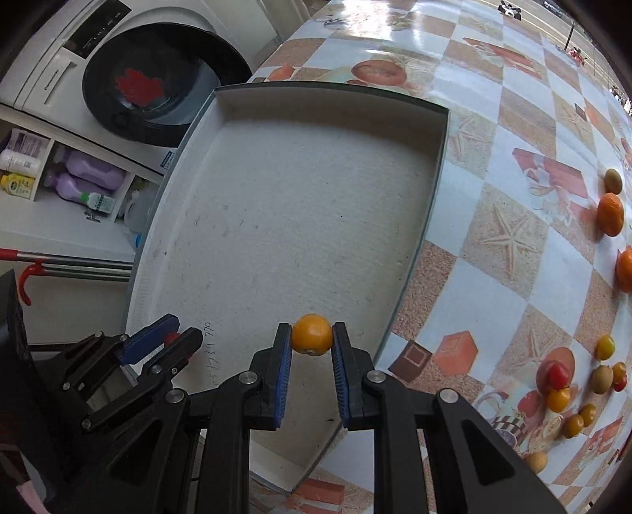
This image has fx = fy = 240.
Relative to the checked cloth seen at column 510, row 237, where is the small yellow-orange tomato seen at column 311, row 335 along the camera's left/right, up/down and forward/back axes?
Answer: 14 centimeters left, 5 centimeters down, 2 centimeters back
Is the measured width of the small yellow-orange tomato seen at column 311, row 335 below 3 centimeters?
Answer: yes
